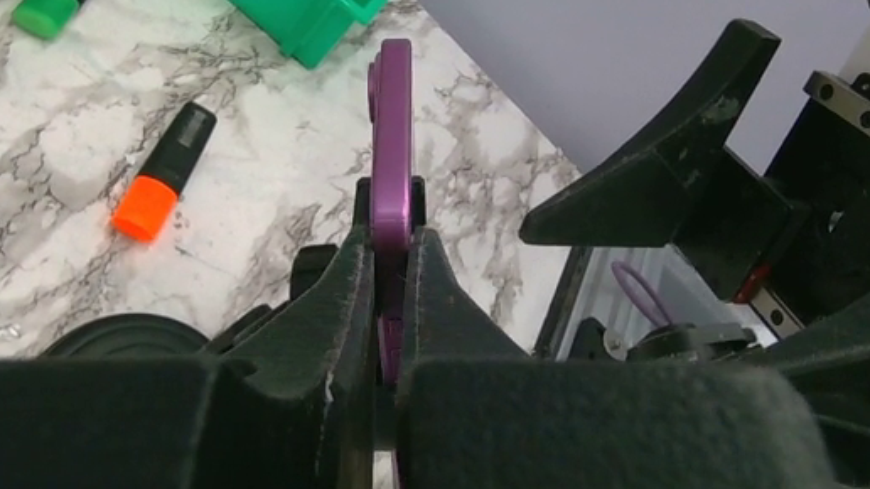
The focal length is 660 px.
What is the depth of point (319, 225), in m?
0.468
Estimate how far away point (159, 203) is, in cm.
38.2
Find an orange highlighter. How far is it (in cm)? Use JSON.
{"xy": [149, 201], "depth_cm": 37.8}
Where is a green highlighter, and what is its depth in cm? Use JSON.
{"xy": [48, 7], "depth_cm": 39.9}
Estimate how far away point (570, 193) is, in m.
0.262
